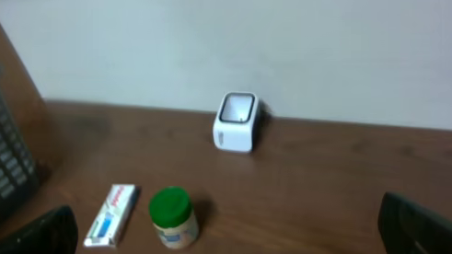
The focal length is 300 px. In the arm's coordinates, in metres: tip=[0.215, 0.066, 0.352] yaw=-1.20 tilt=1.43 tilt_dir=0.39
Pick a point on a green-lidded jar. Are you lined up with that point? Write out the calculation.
Green-lidded jar: pixel (171, 207)
Going straight down, the gripper lands: below the picture
Gap right in the picture ≈ -0.123 m
Gap up in the picture ≈ 0.250 m
Picture right, in the arm's axes = (cos(yaw), sin(yaw)) = (cos(-1.20), sin(-1.20)) = (0.362, -0.932)
Picture up, in the arm's axes = (-sin(yaw), cos(yaw)) = (0.932, 0.362)
Move = gap right × picture right + gap up × picture up = -0.123 × (0.362, -0.932) + 0.250 × (0.932, 0.362) = (0.188, 0.205) m
Target = tip + move = (0.215, 0.066) + (0.188, 0.205) = (0.403, 0.271) m
Length of the move = √(0.188² + 0.205²) = 0.278 m
Lined up (within 0.02 m)? 0.278 ≥ 0.02, so no
